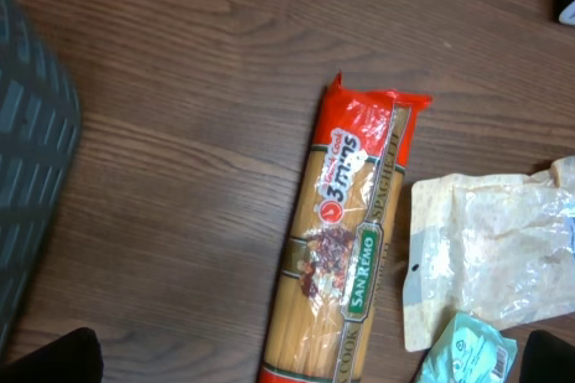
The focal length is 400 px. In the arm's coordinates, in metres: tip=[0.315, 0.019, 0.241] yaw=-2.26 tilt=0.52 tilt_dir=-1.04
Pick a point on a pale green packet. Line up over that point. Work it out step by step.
Pale green packet: at (469, 362)
Where the gripper would land: (247, 257)
Error right in the image ≈ 0.187 m
Error up in the image ≈ -0.089 m
Image right, in the arm's axes = (cos(yaw), sin(yaw)) = (cos(-2.26), sin(-2.26)) = (-0.636, -0.772)
Image up, in the arm's axes = (-sin(yaw), cos(yaw)) = (0.772, -0.636)
Move = error right * image right + error up * image up = 0.187 * (-0.636, -0.772) + (-0.089) * (0.772, -0.636) = (-0.188, -0.088) m
New position = tip + move = (0.315, 0.019) + (-0.188, -0.088) = (0.127, -0.069) m
Length of the move = sqrt((-0.188)^2 + (-0.088)^2) = 0.208 m
Lined up before the move (within 0.02 m)? 0.208 >= 0.02, so no
